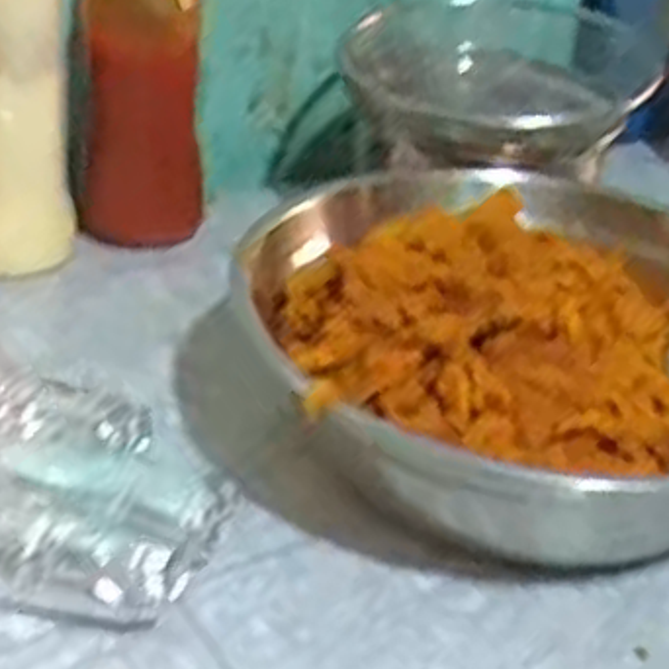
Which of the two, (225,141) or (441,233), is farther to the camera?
(225,141)

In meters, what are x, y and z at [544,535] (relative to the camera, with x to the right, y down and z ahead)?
(0.091, 0.087, 0.552)

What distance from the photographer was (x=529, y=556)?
55.4cm

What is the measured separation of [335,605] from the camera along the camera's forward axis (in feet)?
1.741

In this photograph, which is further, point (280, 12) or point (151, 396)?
point (280, 12)

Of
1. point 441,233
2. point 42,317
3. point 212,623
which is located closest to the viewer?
point 212,623

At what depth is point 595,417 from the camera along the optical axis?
52.5 cm

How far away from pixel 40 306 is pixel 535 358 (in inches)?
12.06

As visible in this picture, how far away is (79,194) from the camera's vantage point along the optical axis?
0.794 metres

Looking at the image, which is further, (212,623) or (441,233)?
(441,233)

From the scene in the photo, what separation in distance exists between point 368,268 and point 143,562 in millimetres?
170

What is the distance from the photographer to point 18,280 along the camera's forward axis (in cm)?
73.7

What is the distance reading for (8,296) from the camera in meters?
0.723

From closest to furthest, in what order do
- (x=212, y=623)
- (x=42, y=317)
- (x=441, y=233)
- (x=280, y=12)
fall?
(x=212, y=623) → (x=441, y=233) → (x=42, y=317) → (x=280, y=12)

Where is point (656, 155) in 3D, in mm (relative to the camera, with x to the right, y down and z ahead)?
(253, -140, 1005)

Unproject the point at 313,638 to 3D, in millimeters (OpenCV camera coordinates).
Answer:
(-8, 122, 511)

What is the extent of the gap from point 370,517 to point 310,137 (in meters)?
0.380

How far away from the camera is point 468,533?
56.1 cm

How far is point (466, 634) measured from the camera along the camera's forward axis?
52.4 cm

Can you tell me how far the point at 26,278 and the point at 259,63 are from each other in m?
0.224

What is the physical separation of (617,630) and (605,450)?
7.7 centimetres

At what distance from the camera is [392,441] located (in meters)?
0.510

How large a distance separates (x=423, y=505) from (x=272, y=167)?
0.387 m
